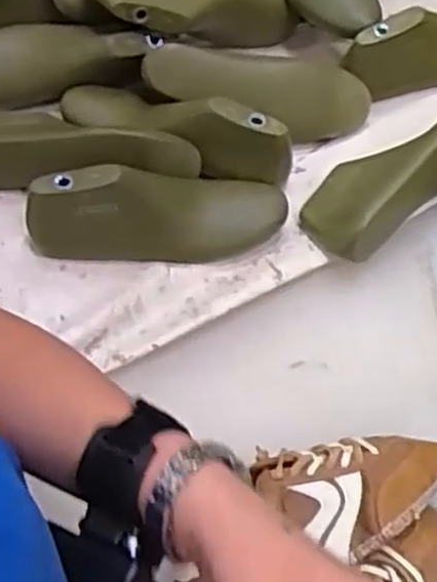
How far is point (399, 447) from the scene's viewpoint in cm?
58.5

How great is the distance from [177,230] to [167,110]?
128 millimetres

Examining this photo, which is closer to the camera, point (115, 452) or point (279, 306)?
point (115, 452)

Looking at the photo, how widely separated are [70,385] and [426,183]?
1.522ft

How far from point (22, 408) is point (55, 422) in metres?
0.019

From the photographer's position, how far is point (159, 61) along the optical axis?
0.739 meters

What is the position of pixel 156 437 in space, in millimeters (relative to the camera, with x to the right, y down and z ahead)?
(-29, 69, 351)

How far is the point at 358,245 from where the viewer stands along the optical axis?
0.693 meters

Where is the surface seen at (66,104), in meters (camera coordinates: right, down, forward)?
(-0.156, -0.191, 0.754)

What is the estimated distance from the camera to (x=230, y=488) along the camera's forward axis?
0.330 m

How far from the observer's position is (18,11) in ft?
2.520

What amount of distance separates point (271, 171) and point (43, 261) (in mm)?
235

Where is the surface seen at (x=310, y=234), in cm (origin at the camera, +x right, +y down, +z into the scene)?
(8.9, -5.5, 71.6)

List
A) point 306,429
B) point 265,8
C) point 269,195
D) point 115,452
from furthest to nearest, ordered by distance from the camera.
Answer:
point 265,8
point 269,195
point 306,429
point 115,452

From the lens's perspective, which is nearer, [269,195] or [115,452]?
[115,452]

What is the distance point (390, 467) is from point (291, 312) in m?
0.171

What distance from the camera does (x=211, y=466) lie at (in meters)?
0.335

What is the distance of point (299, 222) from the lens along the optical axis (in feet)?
2.391

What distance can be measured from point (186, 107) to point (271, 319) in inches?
8.69

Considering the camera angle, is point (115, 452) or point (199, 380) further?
point (199, 380)

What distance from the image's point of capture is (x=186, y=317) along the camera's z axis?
0.672m

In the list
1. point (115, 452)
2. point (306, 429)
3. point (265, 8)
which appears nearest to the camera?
point (115, 452)

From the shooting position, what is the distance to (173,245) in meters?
0.689
